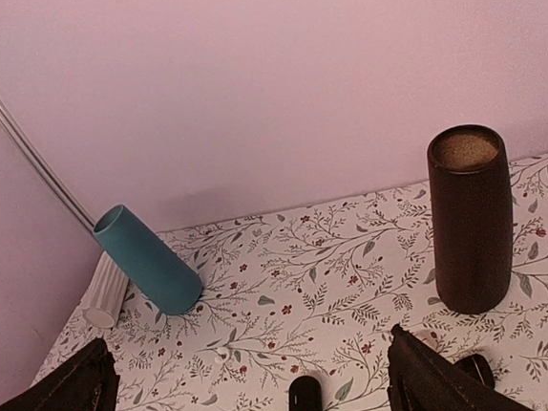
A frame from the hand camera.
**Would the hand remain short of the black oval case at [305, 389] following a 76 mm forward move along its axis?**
yes

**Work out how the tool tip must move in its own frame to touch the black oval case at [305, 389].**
right 68 mm, down 259 mm, forward 136 mm

